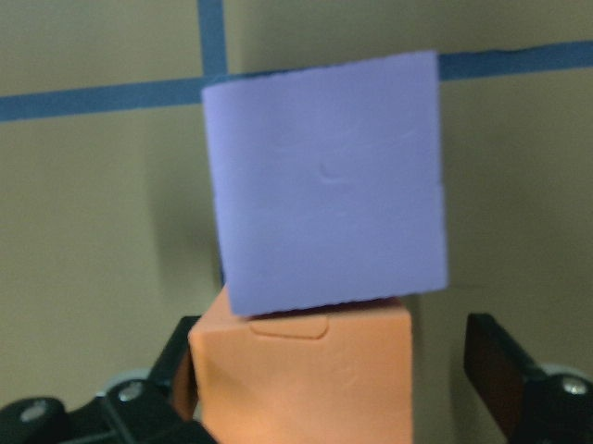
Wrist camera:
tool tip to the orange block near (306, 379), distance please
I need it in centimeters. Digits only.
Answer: 4.1
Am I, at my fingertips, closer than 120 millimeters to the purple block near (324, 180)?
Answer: Yes.
